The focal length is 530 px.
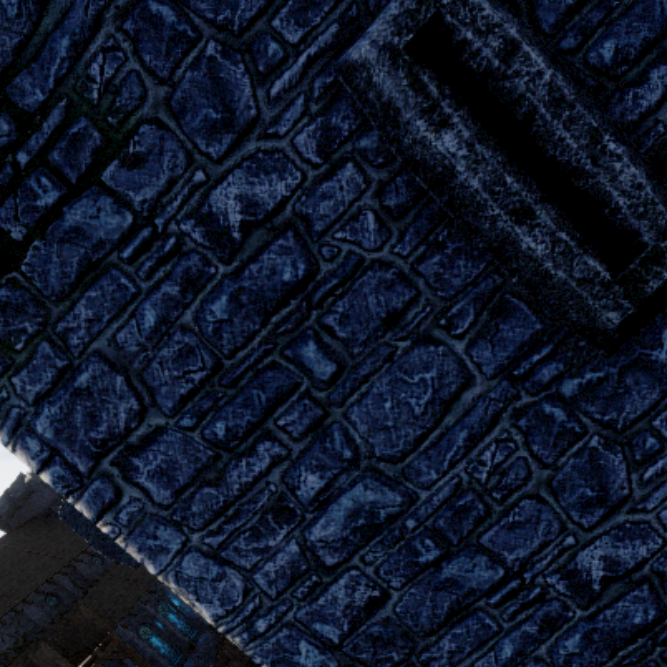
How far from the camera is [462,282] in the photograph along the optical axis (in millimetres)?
3554

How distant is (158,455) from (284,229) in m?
1.86

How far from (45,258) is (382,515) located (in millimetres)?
2938

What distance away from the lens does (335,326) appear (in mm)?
3690

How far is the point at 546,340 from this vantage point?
350 cm

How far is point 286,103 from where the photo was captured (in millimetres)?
3633

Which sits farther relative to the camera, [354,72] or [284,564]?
[284,564]

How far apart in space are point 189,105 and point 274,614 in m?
3.63

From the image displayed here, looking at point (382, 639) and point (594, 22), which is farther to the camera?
point (382, 639)

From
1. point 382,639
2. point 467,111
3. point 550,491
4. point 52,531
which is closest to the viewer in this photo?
point 467,111

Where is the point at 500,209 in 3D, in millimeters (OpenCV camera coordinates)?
(1024, -729, 3267)

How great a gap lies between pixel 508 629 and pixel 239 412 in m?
2.60

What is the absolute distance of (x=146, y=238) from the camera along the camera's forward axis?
151 inches

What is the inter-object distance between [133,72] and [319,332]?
78.4 inches

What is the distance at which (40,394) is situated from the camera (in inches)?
158

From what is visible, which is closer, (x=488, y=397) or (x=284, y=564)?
(x=488, y=397)

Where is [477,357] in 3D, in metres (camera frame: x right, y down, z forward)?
(0.99, 0.18, 3.57)

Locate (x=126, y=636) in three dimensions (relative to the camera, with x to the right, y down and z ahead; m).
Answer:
(-14.79, 21.93, 37.20)

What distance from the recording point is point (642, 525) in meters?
3.49

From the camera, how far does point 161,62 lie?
12.2 feet

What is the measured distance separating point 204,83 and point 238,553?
3223 mm

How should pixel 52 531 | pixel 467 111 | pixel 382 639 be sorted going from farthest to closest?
pixel 52 531
pixel 382 639
pixel 467 111

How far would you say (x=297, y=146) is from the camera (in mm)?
3641
